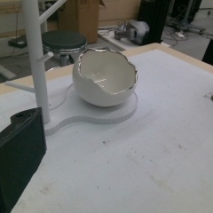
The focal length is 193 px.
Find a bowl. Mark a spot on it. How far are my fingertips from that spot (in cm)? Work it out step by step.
Where the fingertips would meet: at (128, 119), depth ≈ 11.4 cm
Bowl: at (105, 82), depth ≈ 45.0 cm
Forward = object depth − fingertip depth = 45.0 − 11.4 = 33.6 cm
Right of the fingertips ≈ -2.6 cm
Down from the fingertips ≈ -6.5 cm
Distance = √(forward² + right² + down²) = √(33.6² + (-2.6)² + (-6.5)²) = 34.3 cm
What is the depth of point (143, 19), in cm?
294.0
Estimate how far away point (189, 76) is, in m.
0.618
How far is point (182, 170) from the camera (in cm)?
33.0
